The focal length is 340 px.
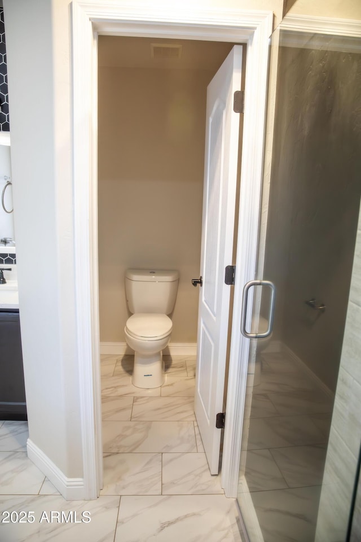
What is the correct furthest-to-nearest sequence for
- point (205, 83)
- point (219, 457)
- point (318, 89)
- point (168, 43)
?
1. point (205, 83)
2. point (168, 43)
3. point (219, 457)
4. point (318, 89)

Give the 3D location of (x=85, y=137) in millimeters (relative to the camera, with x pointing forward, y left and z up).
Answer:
(1327, 369, 518)

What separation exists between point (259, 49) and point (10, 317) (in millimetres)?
1780

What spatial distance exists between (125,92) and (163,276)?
1451mm

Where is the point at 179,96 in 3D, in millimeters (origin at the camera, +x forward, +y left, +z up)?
(2650, 11, 1354)

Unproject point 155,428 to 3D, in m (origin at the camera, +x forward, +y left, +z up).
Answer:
(2.12, 0.16, -0.98)

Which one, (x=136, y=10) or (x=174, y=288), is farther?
(x=174, y=288)

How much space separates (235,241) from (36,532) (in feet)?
4.97

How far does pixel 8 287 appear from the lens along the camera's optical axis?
222 cm

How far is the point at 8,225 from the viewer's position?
234 centimetres

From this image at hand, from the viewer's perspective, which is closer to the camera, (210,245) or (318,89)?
(318,89)

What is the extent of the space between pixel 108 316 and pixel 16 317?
3.75 ft

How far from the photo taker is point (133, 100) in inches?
105

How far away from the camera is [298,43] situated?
3.75 ft

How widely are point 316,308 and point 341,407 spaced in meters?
0.28

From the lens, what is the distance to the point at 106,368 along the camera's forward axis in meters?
2.83

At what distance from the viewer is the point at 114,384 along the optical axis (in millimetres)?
2611

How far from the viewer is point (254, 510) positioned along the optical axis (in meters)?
1.42

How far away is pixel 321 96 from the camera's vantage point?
99 centimetres

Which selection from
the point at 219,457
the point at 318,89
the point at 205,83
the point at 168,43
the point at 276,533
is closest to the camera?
the point at 318,89

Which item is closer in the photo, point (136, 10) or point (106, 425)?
point (136, 10)

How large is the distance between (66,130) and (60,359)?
959 millimetres

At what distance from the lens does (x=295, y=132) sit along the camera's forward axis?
45.7 inches
